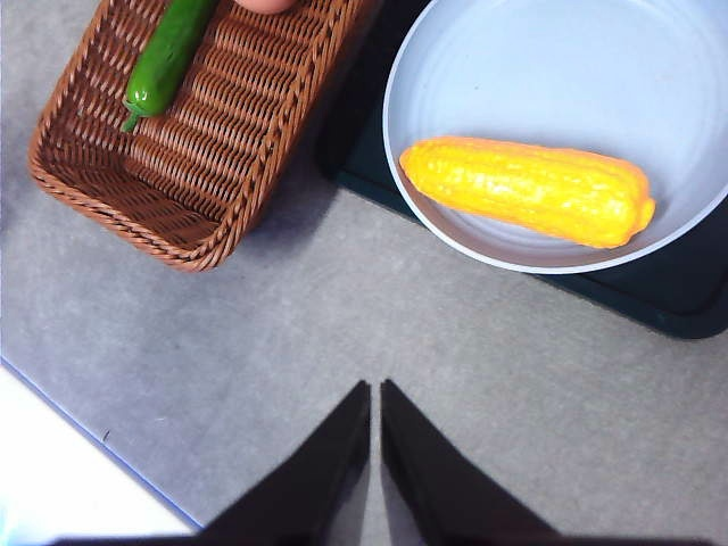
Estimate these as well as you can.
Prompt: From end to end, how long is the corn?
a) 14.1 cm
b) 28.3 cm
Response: a) 14.1 cm

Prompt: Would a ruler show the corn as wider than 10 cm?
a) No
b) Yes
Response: a) No

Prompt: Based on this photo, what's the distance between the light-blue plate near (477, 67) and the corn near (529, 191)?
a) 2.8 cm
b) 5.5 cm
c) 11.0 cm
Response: c) 11.0 cm

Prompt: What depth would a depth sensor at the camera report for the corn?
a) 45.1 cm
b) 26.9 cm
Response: b) 26.9 cm

